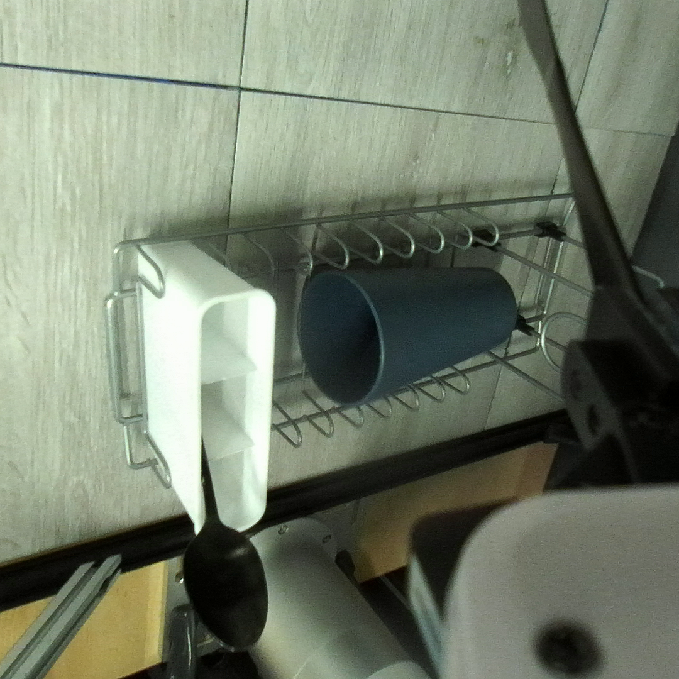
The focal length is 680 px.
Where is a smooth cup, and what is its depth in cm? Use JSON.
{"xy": [447, 320], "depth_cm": 45.5}
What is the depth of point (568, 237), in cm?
62.3
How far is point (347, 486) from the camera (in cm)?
59.4
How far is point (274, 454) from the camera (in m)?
0.54
